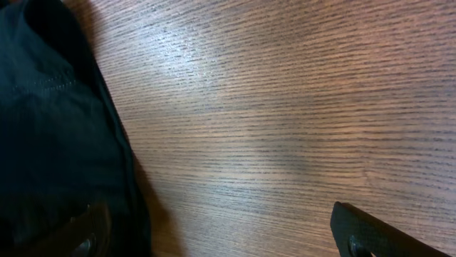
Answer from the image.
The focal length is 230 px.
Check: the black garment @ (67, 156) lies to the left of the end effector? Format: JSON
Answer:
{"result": true}
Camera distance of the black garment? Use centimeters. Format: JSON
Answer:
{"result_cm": 20.2}
